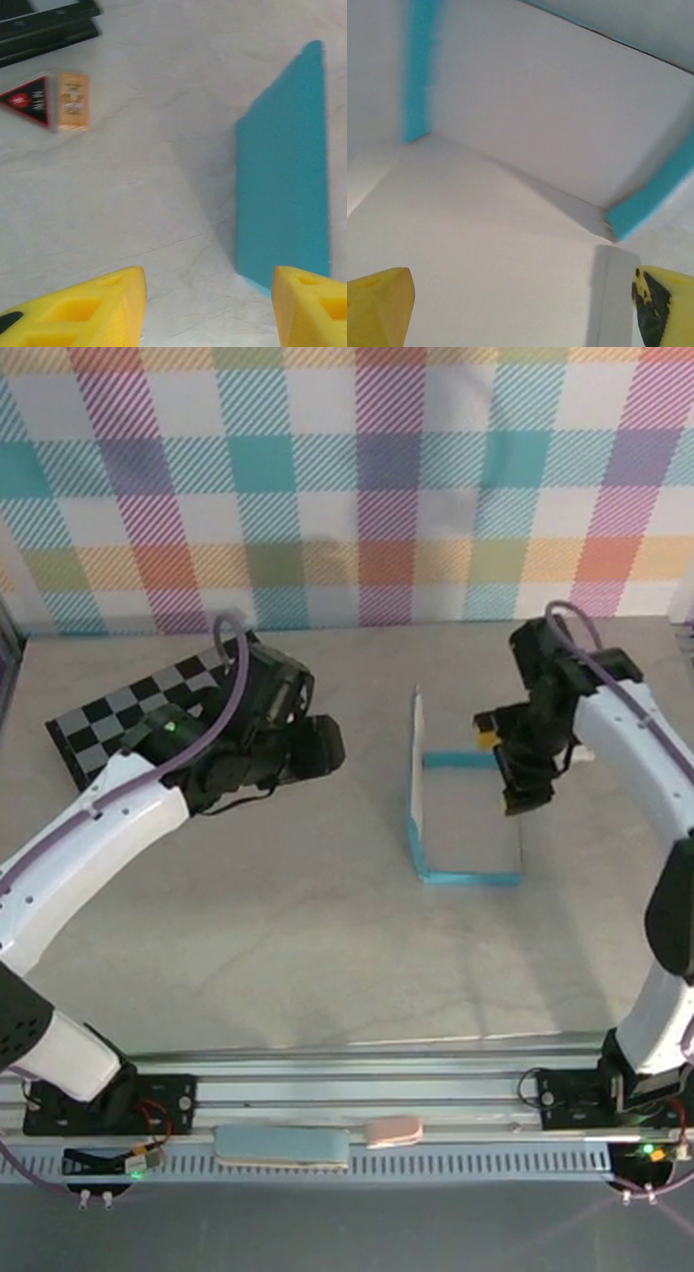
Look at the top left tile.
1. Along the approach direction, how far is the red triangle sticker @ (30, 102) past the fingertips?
226 mm more.
